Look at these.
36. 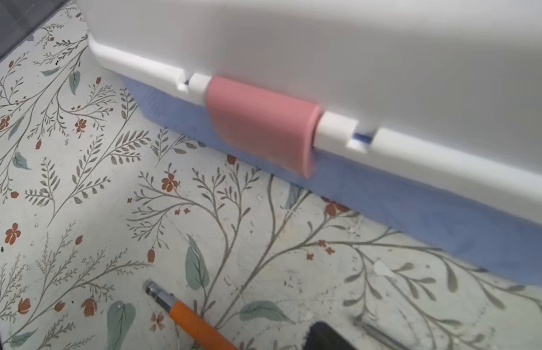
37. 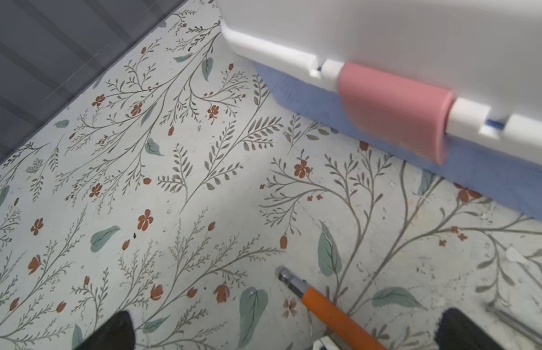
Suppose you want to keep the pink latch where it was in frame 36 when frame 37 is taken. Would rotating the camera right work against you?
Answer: no
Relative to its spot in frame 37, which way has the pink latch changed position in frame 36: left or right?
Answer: left
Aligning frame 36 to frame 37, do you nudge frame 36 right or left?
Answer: right
